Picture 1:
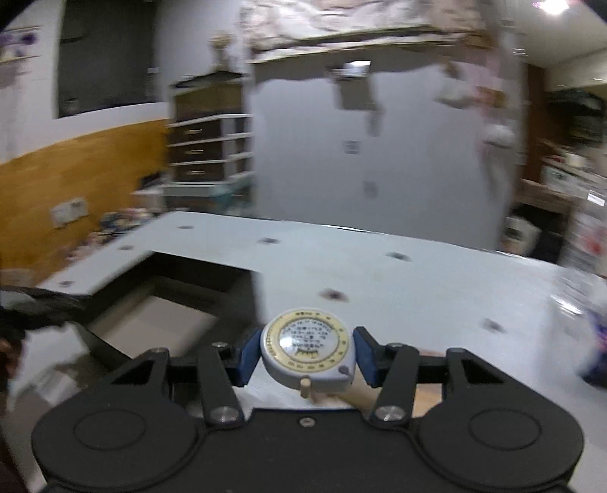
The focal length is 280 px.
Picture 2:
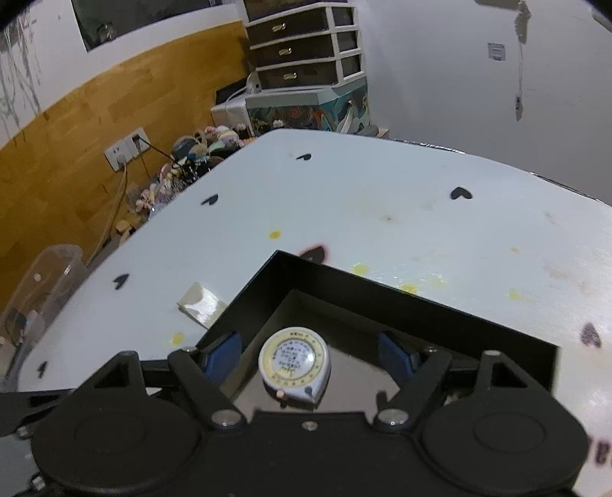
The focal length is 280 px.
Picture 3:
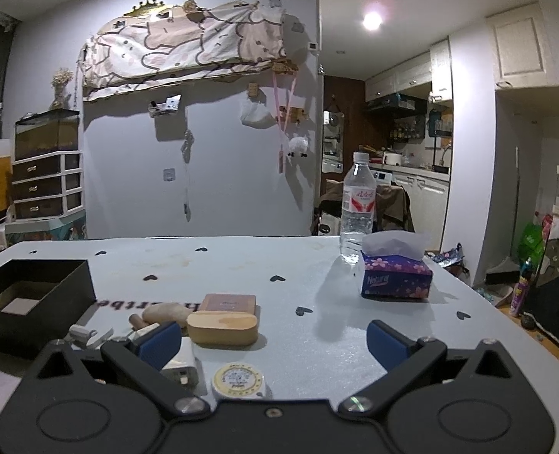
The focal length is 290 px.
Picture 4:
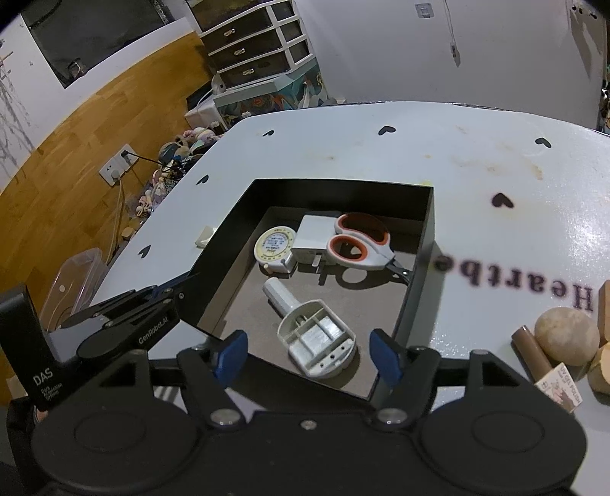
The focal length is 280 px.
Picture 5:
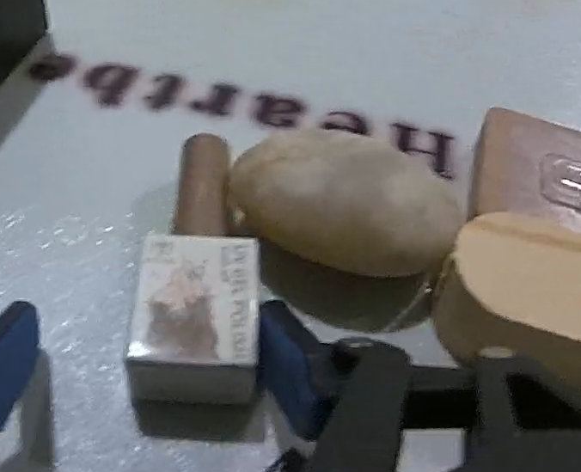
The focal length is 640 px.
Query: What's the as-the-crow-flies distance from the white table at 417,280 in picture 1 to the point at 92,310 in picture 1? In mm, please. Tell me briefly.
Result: approx 481mm
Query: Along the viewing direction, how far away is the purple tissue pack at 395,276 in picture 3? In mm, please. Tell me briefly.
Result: I'd estimate 418mm.
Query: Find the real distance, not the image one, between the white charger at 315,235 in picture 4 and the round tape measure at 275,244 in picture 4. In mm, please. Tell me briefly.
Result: They're about 50mm apart.
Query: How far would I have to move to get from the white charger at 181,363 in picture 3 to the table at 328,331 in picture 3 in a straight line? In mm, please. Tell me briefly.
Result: Estimated: 192mm.
